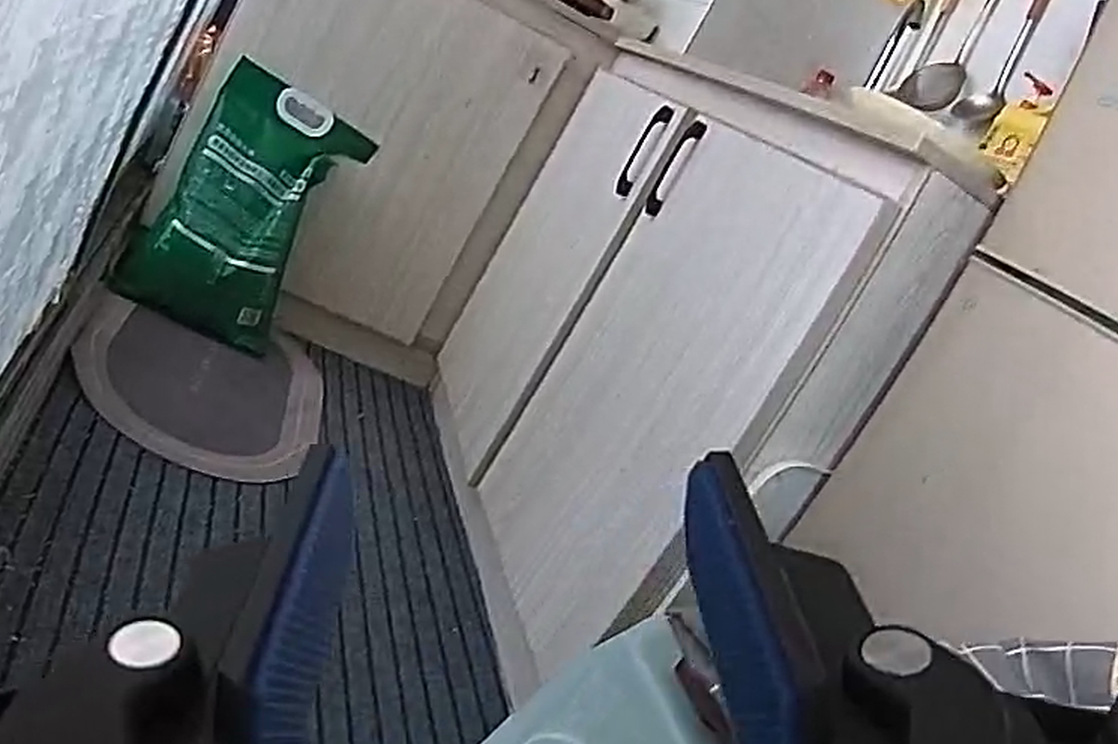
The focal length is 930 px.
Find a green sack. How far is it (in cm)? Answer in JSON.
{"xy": [207, 263], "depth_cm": 133.2}
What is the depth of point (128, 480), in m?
0.928
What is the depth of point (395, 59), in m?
1.449
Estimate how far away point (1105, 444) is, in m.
0.508
